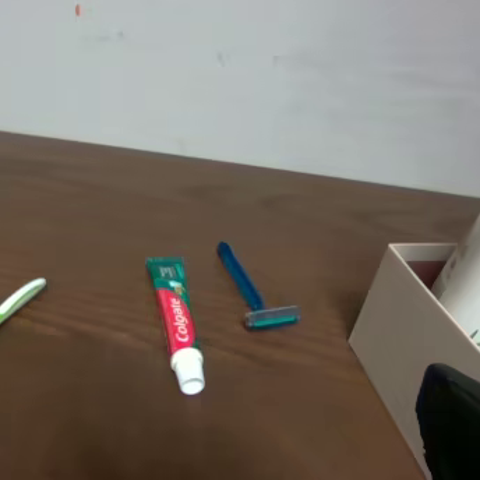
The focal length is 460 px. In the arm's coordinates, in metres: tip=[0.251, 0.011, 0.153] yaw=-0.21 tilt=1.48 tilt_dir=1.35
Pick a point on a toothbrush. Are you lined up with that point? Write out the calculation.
Toothbrush: pixel (27, 292)
Spot straight below the gripper: below the image
Error right in the image ≈ -0.108 m
Error up in the image ≈ 0.205 m
Image right, in the arm's axes = (cos(yaw), sin(yaw)) = (cos(-0.21), sin(-0.21)) = (0.978, -0.208)
Image up, in the arm's axes = (-sin(yaw), cos(yaw)) = (0.208, 0.978)
Move = error right × image right + error up × image up = -0.108 × (0.978, -0.208) + 0.205 × (0.208, 0.978) = (-0.063, 0.223) m
Goal = tip + move = (0.251, 0.011) + (-0.063, 0.223) = (0.188, 0.234) m
Distance to move = √((-0.063)² + 0.223²) = 0.232 m
Lined up (within 0.02 m)? 0.232 ≥ 0.02, so no
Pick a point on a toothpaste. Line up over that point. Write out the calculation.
Toothpaste: pixel (166, 265)
Spot straight below the gripper: below the image
Error right in the image ≈ -0.005 m
Error up in the image ≈ 0.255 m
Image right, in the arm's axes = (cos(yaw), sin(yaw)) = (cos(-0.21), sin(-0.21)) = (0.978, -0.208)
Image up, in the arm's axes = (-sin(yaw), cos(yaw)) = (0.208, 0.978)
Move = error right × image right + error up × image up = -0.005 × (0.978, -0.208) + 0.255 × (0.208, 0.978) = (0.048, 0.250) m
Goal = tip + move = (0.251, 0.011) + (0.048, 0.250) = (0.299, 0.261) m
Distance to move = √(0.048² + 0.250²) = 0.255 m
Lined up to begin with (within 0.02 m)? 0.255 ≥ 0.02, so no
